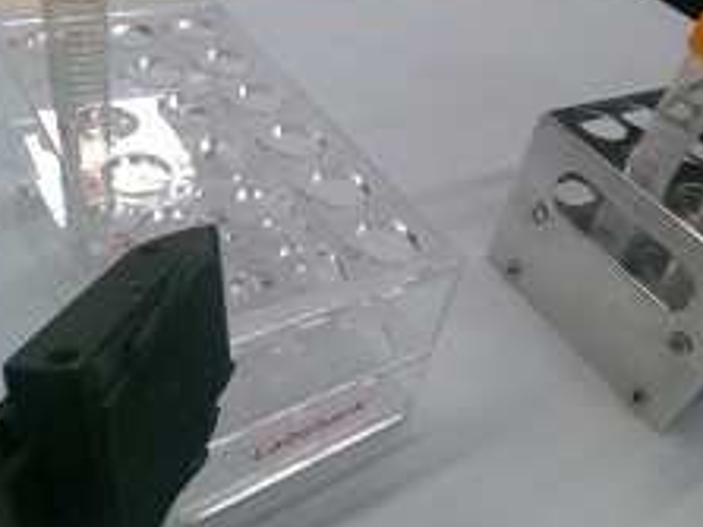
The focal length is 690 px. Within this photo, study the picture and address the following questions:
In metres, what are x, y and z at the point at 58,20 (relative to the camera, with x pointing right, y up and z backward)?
(-0.077, 0.064, -0.188)

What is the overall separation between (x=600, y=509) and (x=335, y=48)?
0.979ft

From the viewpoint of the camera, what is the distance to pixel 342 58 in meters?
0.401

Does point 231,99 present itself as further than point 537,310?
No

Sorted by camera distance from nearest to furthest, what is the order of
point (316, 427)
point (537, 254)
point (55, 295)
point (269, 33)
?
1. point (316, 427)
2. point (55, 295)
3. point (537, 254)
4. point (269, 33)

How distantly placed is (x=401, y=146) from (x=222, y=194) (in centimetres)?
17.3

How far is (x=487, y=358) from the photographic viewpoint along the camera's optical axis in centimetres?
25.1

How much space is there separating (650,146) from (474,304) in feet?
0.298

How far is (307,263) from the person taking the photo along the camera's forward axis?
0.566 ft

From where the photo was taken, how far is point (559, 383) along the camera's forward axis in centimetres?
24.7

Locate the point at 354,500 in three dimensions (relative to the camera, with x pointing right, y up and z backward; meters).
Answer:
(0.001, -0.070, -0.204)

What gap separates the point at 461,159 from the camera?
0.345 meters

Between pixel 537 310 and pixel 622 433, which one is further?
pixel 537 310

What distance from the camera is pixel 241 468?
0.188 meters

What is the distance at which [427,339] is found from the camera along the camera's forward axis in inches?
7.74

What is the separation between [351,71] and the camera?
1.281ft

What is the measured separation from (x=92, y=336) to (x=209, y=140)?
0.141m

